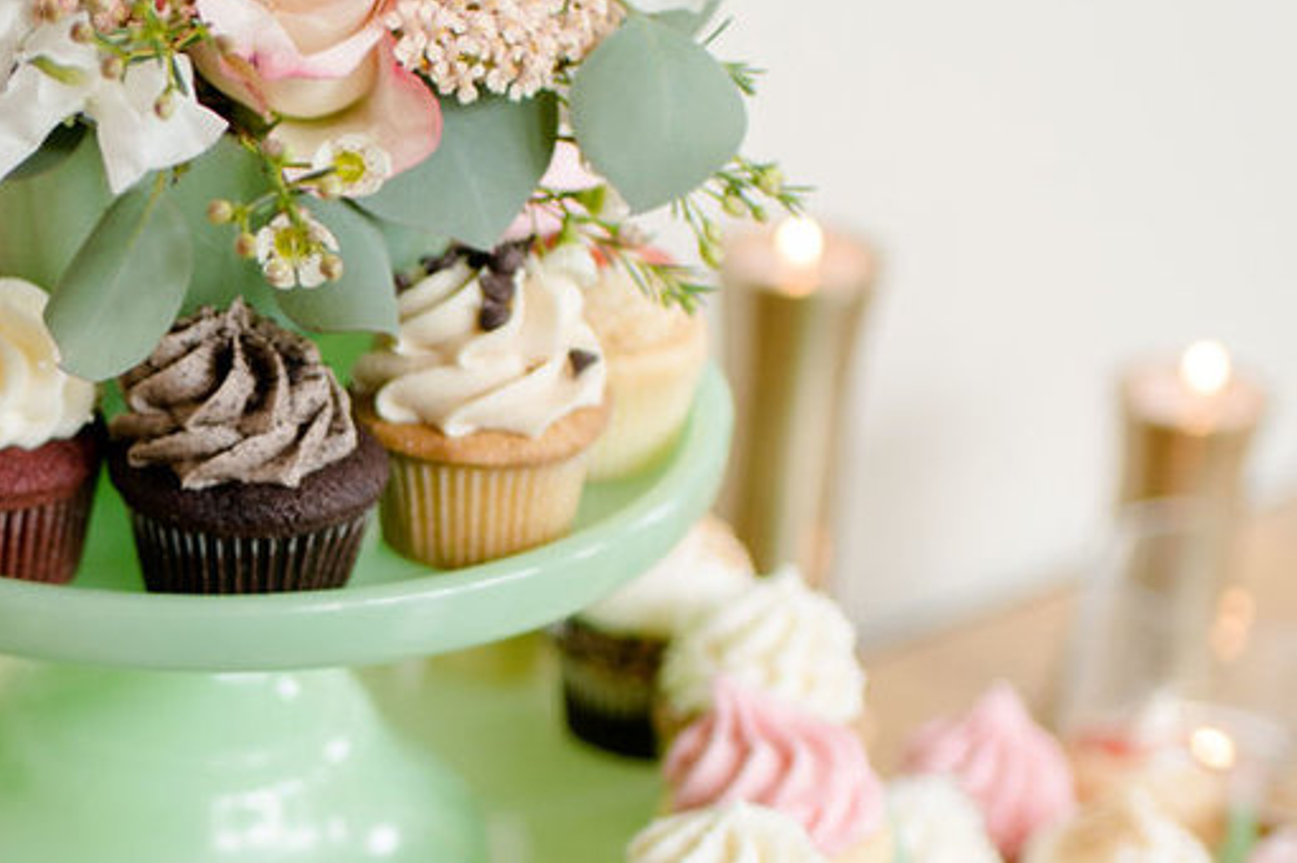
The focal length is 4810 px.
depth to the chocolate chip topped cupcake at (242,460) (mm): 864
camera-to-gold candle holder at (790,379) distance (mm): 1258
camera proximity pixel (1290,31) vs pixel (293,74): pixel (293,74)
